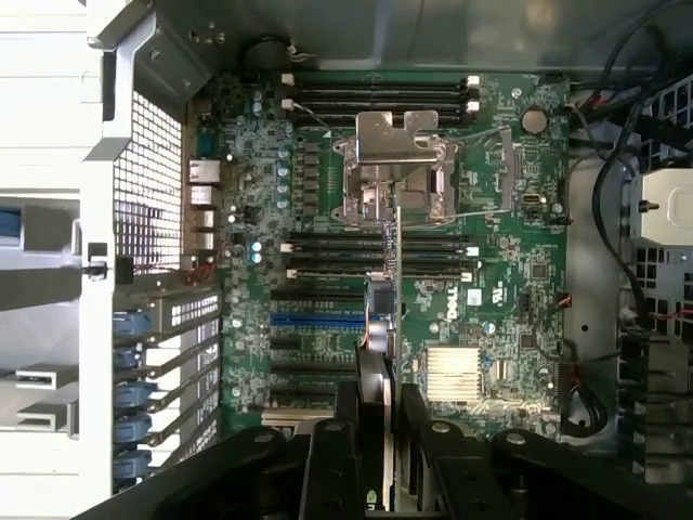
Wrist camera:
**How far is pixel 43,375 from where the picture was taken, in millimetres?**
352mm

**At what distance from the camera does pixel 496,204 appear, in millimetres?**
346mm

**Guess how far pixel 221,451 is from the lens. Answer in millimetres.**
94mm

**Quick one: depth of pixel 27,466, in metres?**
0.385m

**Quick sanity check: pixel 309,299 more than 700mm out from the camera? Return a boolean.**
false

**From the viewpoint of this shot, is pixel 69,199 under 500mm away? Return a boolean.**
true

